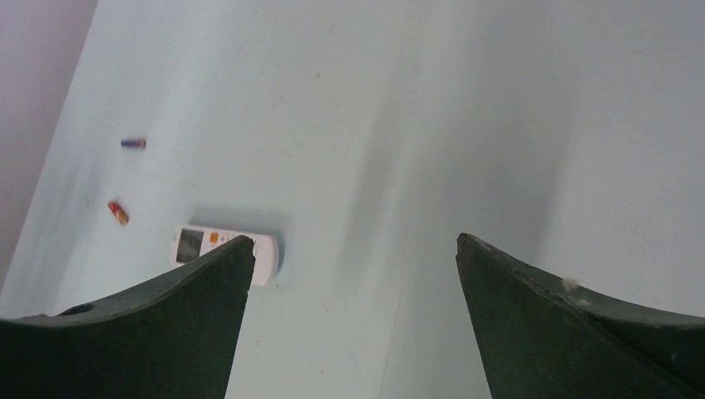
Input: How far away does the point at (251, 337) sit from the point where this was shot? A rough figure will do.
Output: It's roughly 344 mm from the lens.
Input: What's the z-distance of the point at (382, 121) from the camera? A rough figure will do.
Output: 319 mm.
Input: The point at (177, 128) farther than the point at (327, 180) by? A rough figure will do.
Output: 120 mm, approximately.
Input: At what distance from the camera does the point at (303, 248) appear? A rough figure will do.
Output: Roughly 334 mm from the viewpoint.
